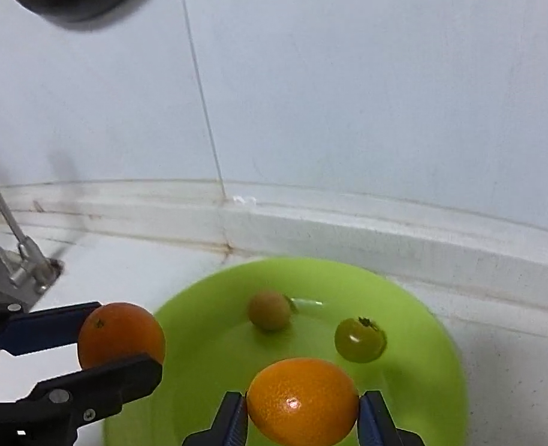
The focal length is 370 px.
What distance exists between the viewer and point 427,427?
0.161m

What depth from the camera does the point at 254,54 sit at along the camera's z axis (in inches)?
9.20

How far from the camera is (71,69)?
29.6 cm

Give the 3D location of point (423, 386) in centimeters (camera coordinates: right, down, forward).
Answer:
(8.5, 9.0, 18.3)

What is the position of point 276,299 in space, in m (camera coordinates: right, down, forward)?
(0.002, 0.050, 0.239)

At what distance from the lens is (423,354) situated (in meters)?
0.198

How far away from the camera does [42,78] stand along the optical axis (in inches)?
12.40

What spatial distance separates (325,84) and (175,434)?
0.773 ft

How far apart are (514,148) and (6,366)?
0.437 m

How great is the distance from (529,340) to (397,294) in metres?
0.107

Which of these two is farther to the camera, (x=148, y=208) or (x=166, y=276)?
(x=148, y=208)

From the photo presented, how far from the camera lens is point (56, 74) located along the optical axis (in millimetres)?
306

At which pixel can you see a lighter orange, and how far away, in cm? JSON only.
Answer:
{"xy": [303, 404], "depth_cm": 10.0}

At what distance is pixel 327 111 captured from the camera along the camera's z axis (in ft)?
0.786

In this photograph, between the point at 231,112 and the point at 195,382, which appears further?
the point at 231,112

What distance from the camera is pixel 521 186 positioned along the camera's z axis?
0.206m

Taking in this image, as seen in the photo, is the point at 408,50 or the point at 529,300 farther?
the point at 529,300

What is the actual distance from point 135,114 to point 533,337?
0.367 metres
